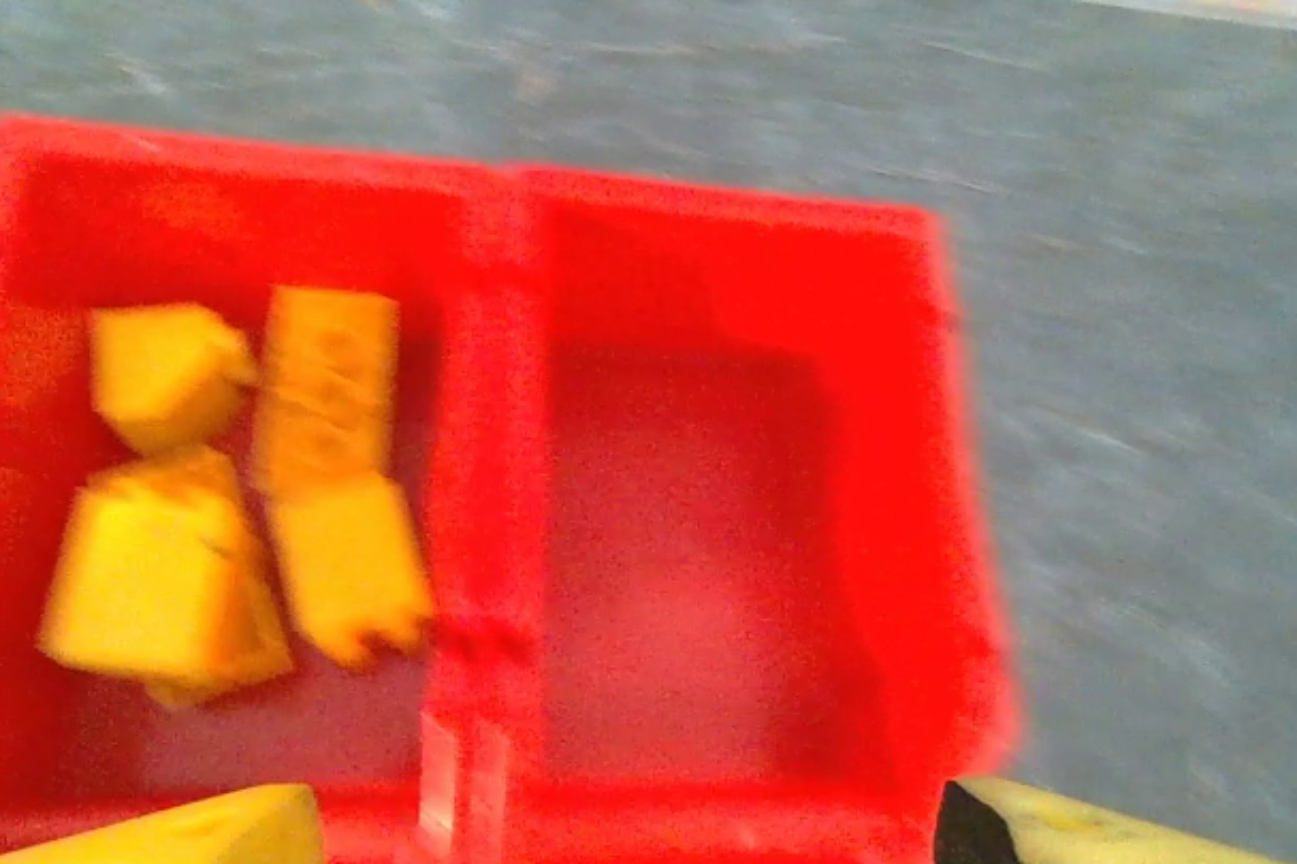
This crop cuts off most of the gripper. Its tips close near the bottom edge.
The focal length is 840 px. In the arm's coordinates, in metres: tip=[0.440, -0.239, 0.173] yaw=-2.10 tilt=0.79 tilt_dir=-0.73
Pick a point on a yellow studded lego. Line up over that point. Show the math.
Yellow studded lego: at (353, 574)
Where the gripper would land: (536, 810)
Offset right in the picture ≈ -0.048 m
Offset up in the picture ≈ 0.058 m
Picture right, in the arm's axes = (cos(yaw), sin(yaw)) = (cos(-2.10), sin(-2.10)) = (-0.505, -0.863)
Picture up, in the arm's axes = (-sin(yaw), cos(yaw)) = (0.863, -0.505)
Move = offset right × picture right + offset up × picture up = -0.048 × (-0.505, -0.863) + 0.058 × (0.863, -0.505) = (0.074, 0.012) m
Target = tip + move = (0.440, -0.239) + (0.074, 0.012) = (0.514, -0.227) m
Length of the move = √(0.074² + 0.012²) = 0.075 m
Lined up before moving (within 0.02 m)? 0.075 ≥ 0.02, so no
